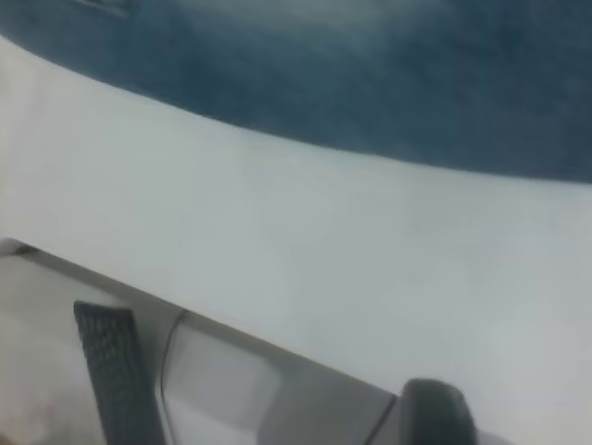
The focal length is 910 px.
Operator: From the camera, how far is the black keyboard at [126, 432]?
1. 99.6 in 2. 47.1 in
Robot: 2
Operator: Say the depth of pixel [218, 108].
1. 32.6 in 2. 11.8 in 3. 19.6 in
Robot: 2
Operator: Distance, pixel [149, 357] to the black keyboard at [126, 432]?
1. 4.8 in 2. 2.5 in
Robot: 1
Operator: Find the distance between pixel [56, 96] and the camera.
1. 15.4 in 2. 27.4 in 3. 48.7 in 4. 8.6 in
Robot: 1
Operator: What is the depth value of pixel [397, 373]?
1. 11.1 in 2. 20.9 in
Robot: 1
